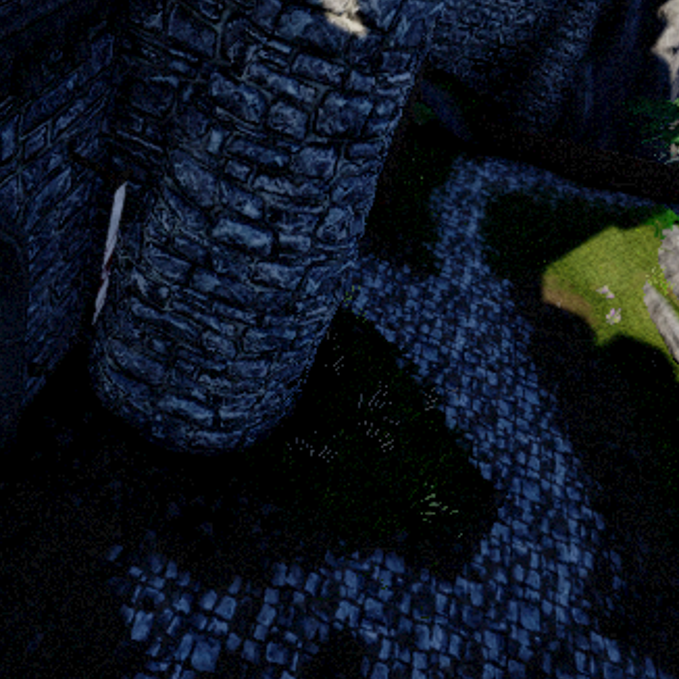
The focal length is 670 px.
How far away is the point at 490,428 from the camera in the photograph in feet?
52.8

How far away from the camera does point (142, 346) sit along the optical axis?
11839mm

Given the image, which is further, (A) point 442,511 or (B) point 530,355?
(B) point 530,355

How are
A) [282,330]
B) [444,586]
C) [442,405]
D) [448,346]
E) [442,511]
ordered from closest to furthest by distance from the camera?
[282,330], [444,586], [442,511], [442,405], [448,346]

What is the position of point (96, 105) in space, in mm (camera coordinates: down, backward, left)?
(-3283, -8831, 3384)

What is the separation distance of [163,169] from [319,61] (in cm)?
321

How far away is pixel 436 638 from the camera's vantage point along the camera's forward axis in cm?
1251

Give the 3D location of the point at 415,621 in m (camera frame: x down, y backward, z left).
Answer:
(4.92, -12.56, -1.32)

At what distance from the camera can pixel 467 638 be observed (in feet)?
41.8

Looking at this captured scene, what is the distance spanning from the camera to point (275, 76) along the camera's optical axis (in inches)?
328

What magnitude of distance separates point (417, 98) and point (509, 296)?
7.00 m

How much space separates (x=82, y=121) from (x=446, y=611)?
1045 centimetres

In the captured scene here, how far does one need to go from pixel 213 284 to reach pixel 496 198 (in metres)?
15.4

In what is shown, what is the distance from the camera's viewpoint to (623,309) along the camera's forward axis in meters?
20.9

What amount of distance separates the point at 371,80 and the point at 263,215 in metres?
2.49

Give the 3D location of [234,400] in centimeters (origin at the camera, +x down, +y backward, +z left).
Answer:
(105, -1234, 195)

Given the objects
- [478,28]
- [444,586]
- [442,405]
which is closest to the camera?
[444,586]

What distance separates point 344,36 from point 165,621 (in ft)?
30.1

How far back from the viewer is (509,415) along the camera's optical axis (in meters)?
16.5

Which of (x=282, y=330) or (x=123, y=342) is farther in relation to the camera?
(x=123, y=342)

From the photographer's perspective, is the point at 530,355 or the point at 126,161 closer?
the point at 126,161

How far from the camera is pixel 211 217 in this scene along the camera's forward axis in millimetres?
9767

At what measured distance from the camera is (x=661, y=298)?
67.5 feet
